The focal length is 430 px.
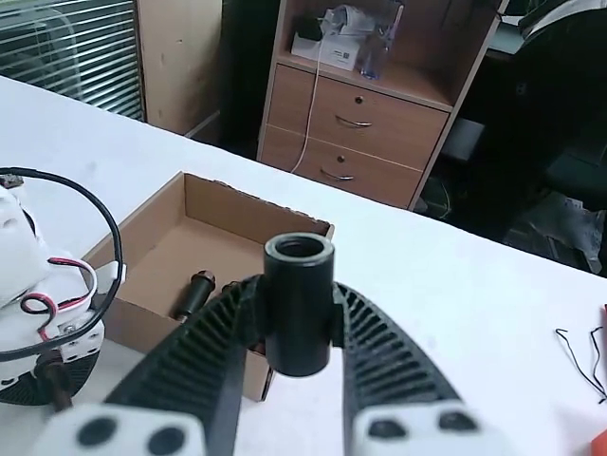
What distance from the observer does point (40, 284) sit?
0.191m

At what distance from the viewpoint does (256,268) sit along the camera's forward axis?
0.414 m

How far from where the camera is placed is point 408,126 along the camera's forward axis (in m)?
1.548

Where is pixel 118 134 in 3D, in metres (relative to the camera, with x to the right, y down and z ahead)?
(-0.248, -0.120, 0.551)

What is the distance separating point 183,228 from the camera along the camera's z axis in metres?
0.441

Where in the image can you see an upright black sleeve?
(299, 308)

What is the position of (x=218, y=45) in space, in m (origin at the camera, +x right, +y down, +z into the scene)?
(-0.440, -0.865, 2.030)

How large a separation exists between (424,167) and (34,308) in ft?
5.116

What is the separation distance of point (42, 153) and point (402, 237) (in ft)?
1.388

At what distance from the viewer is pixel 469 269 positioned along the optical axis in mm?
497

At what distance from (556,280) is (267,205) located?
366 mm

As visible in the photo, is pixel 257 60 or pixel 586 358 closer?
pixel 586 358

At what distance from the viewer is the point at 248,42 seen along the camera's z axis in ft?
7.378

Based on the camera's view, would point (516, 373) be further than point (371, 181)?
No

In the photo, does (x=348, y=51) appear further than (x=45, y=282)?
Yes

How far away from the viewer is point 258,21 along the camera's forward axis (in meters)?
2.177

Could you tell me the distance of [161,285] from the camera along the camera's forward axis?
373mm

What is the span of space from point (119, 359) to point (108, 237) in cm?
9.3
